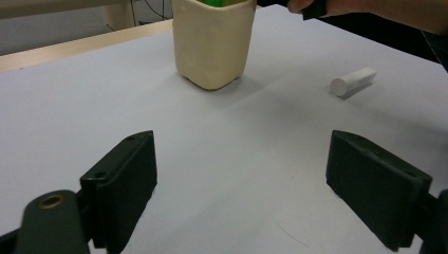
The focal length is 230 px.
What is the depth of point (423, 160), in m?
0.263
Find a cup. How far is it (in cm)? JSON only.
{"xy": [215, 43], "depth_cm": 26.1}
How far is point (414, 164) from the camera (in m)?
0.257
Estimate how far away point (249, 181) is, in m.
0.221
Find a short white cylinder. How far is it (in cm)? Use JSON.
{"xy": [353, 80], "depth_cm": 33.3}
